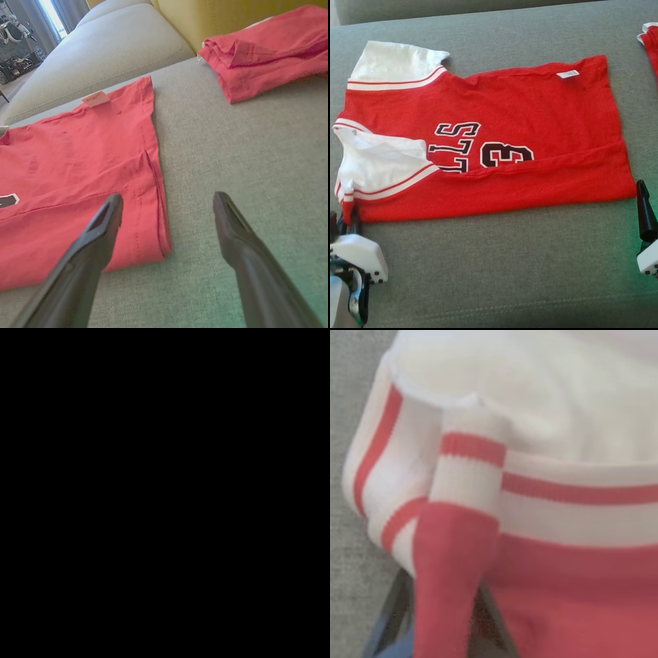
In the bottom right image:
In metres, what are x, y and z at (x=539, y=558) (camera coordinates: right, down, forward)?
(0.009, 0.013, 0.098)

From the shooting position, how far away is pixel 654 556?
0.099m

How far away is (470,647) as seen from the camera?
0.077 m

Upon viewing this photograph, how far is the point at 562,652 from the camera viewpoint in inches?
3.57

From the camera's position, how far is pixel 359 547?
106mm

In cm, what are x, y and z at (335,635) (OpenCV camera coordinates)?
(-3.2, 2.9, 9.5)

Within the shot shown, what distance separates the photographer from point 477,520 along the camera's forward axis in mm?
77

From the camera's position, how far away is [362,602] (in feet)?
0.326

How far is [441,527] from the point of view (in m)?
0.075

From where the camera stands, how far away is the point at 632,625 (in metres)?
0.095

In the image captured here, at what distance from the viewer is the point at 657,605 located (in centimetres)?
9.8

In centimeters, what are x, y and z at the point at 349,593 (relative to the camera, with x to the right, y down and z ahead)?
(-3.1, 2.1, 10.0)
